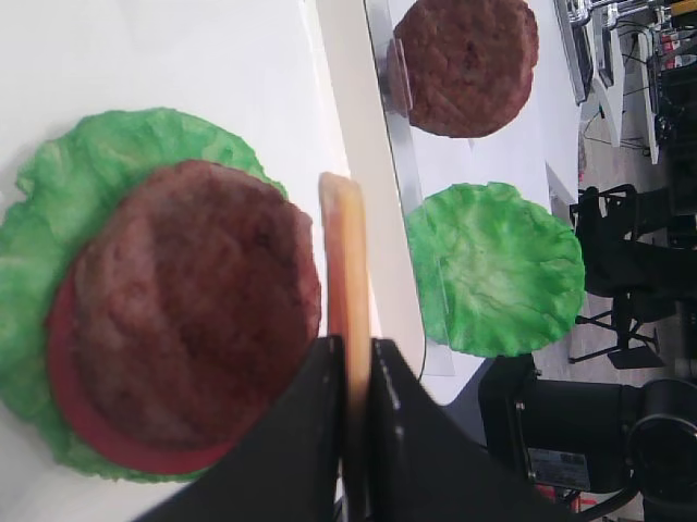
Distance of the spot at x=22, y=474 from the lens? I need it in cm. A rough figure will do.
15 cm.
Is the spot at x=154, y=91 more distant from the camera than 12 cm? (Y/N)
Y.
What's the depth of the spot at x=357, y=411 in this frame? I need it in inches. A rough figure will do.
4 in.
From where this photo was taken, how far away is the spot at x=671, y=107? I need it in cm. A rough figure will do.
225 cm.
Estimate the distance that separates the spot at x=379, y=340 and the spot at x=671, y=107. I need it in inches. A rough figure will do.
102 in.
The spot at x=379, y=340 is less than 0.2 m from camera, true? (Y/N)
Y.
